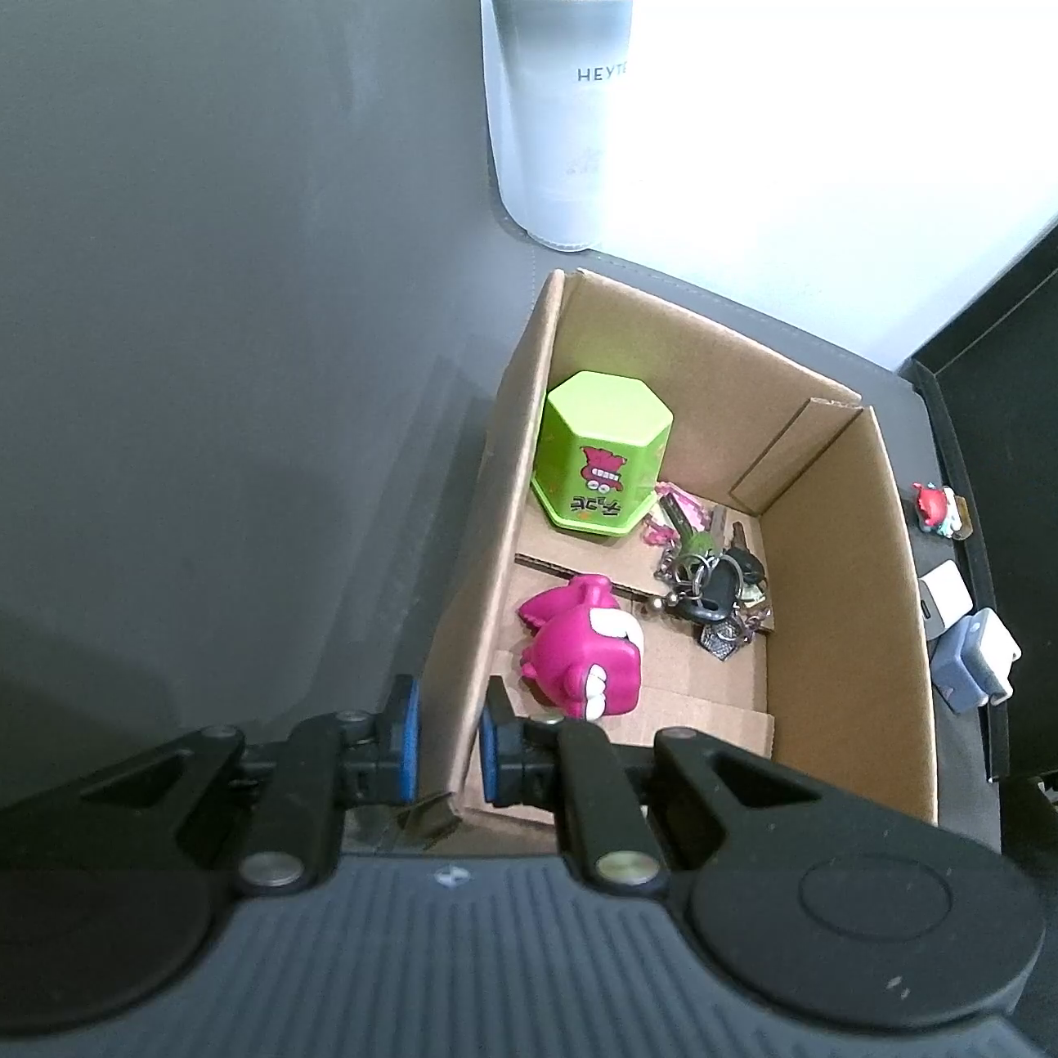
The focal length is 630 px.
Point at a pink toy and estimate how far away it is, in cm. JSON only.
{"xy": [580, 651], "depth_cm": 20.4}
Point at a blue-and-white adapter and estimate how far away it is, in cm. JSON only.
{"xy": [976, 659], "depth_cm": 24.4}
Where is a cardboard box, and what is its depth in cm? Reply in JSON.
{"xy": [833, 589], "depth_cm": 22.5}
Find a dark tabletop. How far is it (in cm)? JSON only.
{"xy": [130, 328], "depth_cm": 10.0}
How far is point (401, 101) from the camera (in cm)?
18.6
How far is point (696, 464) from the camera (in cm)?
27.8
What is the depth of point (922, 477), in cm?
34.6
